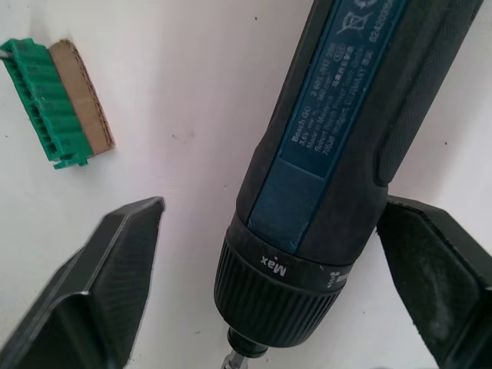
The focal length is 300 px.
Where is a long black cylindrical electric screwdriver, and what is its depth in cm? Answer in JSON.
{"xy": [373, 59], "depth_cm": 6.4}
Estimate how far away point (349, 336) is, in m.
0.082
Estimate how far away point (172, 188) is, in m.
0.121
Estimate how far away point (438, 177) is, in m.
0.094
